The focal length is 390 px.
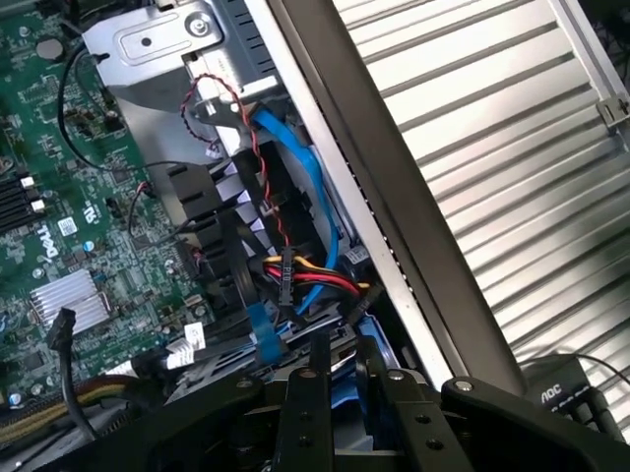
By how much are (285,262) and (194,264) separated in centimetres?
18.5

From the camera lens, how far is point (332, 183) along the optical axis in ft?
0.640

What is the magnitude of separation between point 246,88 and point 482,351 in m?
0.180

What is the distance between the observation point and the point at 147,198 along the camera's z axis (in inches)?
12.89

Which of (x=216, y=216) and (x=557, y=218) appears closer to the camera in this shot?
(x=216, y=216)

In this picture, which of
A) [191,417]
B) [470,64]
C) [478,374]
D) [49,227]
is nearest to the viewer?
[191,417]

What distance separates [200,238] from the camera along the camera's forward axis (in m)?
0.256

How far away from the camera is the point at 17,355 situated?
0.297 metres

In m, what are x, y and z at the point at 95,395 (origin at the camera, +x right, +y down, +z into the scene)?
(-0.133, 0.095, 0.233)

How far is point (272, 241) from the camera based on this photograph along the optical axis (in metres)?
0.250

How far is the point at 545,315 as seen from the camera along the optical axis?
15.61 inches

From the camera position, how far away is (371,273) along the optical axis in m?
0.206

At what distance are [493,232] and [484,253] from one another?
2.5 centimetres

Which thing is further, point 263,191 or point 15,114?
point 15,114

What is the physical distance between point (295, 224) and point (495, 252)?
0.812 ft

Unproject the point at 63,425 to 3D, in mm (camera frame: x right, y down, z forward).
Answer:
(-188, 139, 287)

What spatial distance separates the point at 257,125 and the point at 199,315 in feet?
0.556

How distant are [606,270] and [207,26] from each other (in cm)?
45.2

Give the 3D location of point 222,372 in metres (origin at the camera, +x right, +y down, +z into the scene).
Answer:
(-0.050, 0.073, 0.212)

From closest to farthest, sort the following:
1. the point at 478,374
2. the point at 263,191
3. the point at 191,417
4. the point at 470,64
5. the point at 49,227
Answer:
the point at 191,417 < the point at 478,374 < the point at 263,191 < the point at 49,227 < the point at 470,64

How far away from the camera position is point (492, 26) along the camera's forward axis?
41.9 centimetres

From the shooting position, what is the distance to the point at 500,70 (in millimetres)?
420

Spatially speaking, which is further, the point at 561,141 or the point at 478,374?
the point at 561,141
